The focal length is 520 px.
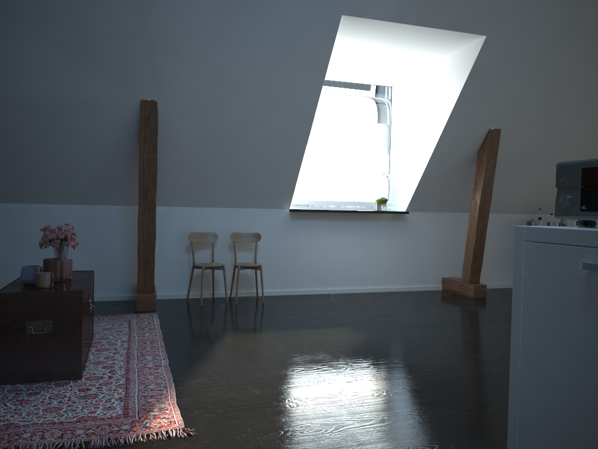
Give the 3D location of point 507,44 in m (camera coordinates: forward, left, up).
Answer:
(4.89, -1.97, 1.70)

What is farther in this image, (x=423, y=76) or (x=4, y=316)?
(x=423, y=76)

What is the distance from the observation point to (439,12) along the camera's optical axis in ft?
14.8

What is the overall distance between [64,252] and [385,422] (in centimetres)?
231

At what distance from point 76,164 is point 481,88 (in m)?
3.97

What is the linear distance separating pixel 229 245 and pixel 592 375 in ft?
14.4

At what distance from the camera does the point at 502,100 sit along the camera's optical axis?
17.5 feet

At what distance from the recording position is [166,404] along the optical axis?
98.0 inches

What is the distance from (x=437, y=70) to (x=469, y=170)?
120 centimetres

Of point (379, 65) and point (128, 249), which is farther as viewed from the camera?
point (379, 65)

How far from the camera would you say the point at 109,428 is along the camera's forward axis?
2.21 m

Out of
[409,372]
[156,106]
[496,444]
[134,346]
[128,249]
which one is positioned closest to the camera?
[496,444]

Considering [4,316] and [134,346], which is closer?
[4,316]

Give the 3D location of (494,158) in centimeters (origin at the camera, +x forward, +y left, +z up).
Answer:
(565, -214, 72)

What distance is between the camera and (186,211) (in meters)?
5.38

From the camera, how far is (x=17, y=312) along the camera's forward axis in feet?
8.96

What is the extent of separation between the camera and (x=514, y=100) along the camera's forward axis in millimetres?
5369

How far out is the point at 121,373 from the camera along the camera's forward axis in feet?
9.70

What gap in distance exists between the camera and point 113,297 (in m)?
5.18

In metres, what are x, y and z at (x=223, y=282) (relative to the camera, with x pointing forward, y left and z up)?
(5.53, 0.80, -0.61)

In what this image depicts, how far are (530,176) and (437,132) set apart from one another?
1.54 meters

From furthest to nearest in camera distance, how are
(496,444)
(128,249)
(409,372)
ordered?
(128,249), (409,372), (496,444)

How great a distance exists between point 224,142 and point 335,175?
17656 millimetres
